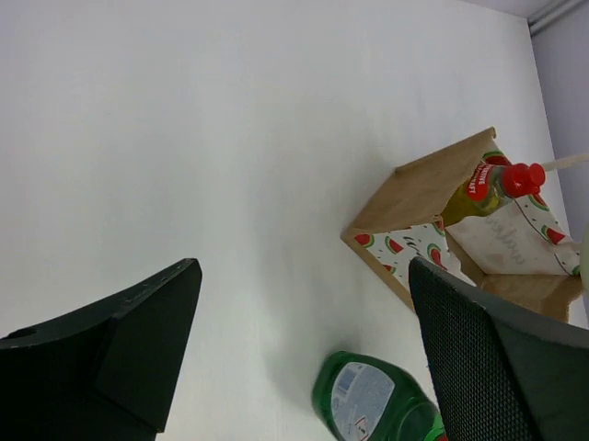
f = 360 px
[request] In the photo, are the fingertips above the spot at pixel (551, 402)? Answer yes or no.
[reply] yes
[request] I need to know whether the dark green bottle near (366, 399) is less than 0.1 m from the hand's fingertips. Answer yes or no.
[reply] no
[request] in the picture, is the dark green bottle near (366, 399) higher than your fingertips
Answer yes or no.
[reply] no
